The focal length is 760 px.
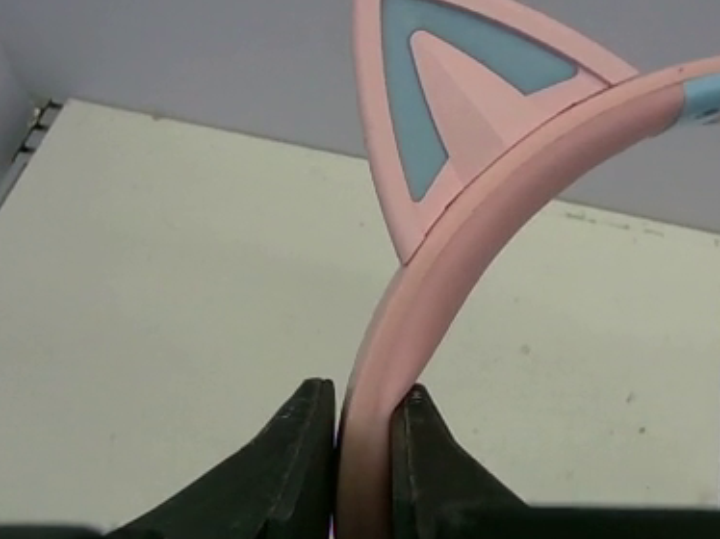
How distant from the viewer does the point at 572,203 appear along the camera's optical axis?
686 millimetres

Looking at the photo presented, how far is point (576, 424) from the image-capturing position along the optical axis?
0.567 m

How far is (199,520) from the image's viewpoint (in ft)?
0.259

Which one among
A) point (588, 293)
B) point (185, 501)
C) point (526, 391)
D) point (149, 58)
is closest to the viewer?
point (185, 501)

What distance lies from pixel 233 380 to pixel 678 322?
369mm

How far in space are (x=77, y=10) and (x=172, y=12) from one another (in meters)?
0.088

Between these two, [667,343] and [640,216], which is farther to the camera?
[640,216]

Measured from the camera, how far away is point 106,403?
570mm

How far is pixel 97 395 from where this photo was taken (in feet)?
1.878

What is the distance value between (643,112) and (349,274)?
0.506 m

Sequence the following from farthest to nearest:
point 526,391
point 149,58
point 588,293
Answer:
point 149,58 → point 588,293 → point 526,391

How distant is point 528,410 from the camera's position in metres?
0.572

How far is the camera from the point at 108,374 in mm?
583

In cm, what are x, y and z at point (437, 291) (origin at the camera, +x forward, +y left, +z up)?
(12.7, -1.3, -0.4)

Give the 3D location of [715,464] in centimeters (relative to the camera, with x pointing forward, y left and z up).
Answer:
(55.0, -27.0, -14.8)

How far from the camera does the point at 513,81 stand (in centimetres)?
13.3

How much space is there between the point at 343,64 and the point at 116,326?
0.279 m

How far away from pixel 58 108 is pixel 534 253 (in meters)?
0.473

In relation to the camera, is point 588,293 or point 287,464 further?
point 588,293

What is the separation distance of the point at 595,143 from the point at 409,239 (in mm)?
39

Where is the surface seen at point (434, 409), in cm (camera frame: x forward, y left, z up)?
(12.2, -1.2, -2.3)

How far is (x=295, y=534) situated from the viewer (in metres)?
0.087
